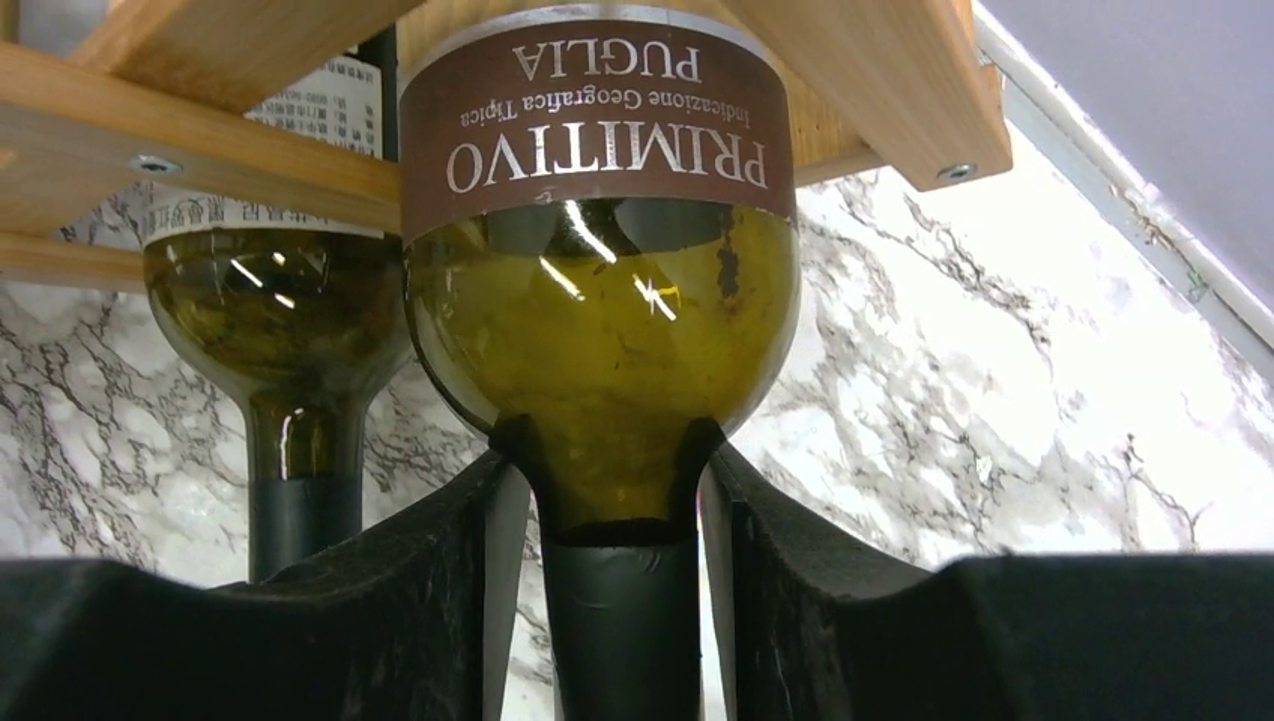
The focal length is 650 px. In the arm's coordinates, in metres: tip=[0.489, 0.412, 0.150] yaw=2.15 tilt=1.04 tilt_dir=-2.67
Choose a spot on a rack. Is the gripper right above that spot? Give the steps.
Rack: pixel (152, 90)
Where the gripper would land: (617, 447)
Offset right in the picture ~ -0.080 m
Offset up in the picture ~ 0.053 m
Picture right, in the arm's axes = (cos(yaw), sin(yaw)) = (cos(2.15), sin(2.15)) = (-0.547, 0.837)
Picture up, in the arm's axes = (-sin(yaw), cos(yaw)) = (-0.837, -0.547)
Move = offset right * picture right + offset up * picture up = -0.080 * (-0.547, 0.837) + 0.053 * (-0.837, -0.547) = (-0.001, -0.096) m
Goal = tip + move = (0.489, 0.412) + (-0.001, -0.096) = (0.488, 0.316) m
Length of the move = sqrt((-0.001)**2 + (-0.096)**2) = 0.096 m
Lined up (within 0.02 m)? 0.096 >= 0.02, so no
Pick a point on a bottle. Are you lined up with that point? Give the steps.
Bottle: pixel (598, 196)
Where the gripper would land: (617, 447)
Offset right in the picture ~ -0.011 m
Offset up in the picture ~ 0.037 m
Picture right, in the arm's axes = (cos(yaw), sin(yaw)) = (cos(2.15), sin(2.15)) = (-0.547, 0.837)
Picture up, in the arm's axes = (-sin(yaw), cos(yaw)) = (-0.837, -0.547)
Move = offset right * picture right + offset up * picture up = -0.011 * (-0.547, 0.837) + 0.037 * (-0.837, -0.547) = (-0.025, -0.029) m
Goal = tip + move = (0.489, 0.412) + (-0.025, -0.029) = (0.464, 0.383) m
Length of the move = sqrt((-0.025)**2 + (-0.029)**2) = 0.038 m
Lined up (within 0.02 m)? 0.038 >= 0.02, so no
